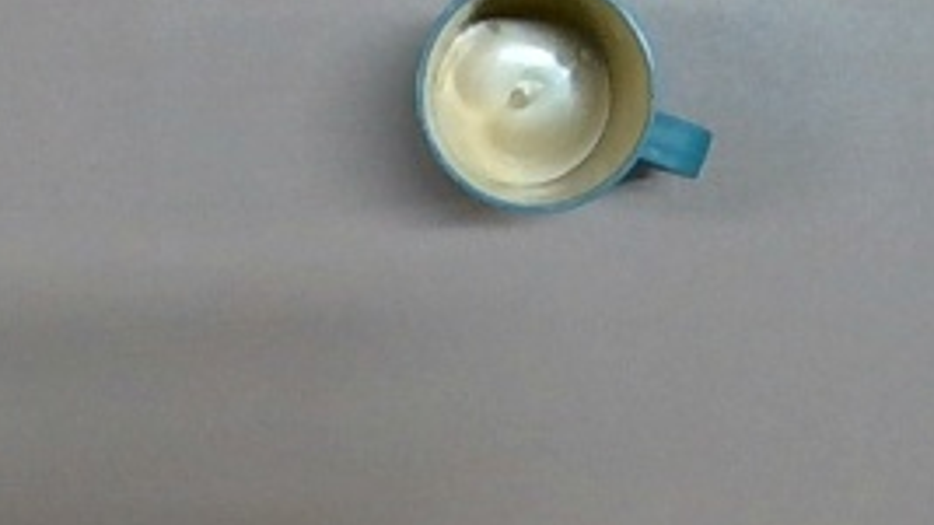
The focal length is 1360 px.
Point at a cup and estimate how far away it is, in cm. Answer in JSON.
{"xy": [533, 92], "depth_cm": 55.3}
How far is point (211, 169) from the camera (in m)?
0.566
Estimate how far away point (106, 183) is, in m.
0.568
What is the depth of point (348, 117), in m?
0.559
